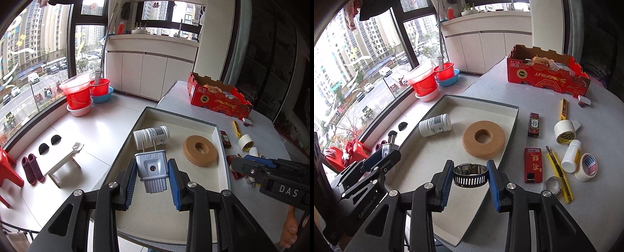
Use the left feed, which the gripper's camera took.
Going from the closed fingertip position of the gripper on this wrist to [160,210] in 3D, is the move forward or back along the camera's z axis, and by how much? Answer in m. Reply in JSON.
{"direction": "forward", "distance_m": 0.025}

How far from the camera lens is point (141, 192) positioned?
175mm

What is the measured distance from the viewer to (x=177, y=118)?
31.5cm

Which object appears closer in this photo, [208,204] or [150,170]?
[208,204]

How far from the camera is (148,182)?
10.6 centimetres

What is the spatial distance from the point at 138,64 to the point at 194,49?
2.188 feet

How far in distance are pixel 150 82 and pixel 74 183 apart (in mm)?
1262

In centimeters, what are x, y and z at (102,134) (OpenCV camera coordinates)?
(-44.8, 1.7, 100.6)

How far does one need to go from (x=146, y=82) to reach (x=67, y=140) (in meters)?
1.061

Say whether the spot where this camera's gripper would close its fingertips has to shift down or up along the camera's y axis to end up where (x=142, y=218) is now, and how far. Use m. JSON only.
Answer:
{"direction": "down", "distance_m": 0.094}

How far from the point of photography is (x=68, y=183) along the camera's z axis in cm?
61.5

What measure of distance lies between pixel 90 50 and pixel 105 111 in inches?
35.22

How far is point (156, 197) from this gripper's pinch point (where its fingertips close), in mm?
83

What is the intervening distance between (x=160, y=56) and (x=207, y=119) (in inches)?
41.08

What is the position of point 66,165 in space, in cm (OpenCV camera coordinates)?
(-64.6, 25.0, 70.8)

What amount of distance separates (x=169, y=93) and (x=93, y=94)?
1.155 meters

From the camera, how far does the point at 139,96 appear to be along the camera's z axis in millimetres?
1580

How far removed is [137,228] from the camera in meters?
0.131

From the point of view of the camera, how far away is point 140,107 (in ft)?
4.575

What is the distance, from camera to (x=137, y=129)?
26.6cm

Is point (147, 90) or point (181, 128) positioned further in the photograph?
point (147, 90)

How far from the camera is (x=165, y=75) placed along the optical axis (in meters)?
1.196

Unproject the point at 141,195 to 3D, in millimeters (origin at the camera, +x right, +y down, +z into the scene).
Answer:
(-17, 101, 173)

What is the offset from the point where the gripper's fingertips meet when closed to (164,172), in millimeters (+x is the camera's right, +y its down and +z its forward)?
(12, 2, -23)

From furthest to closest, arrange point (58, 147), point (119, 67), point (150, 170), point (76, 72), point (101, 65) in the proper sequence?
point (119, 67) → point (101, 65) → point (76, 72) → point (58, 147) → point (150, 170)

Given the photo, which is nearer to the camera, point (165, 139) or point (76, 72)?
point (165, 139)

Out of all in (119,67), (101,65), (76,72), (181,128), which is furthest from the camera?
(119,67)
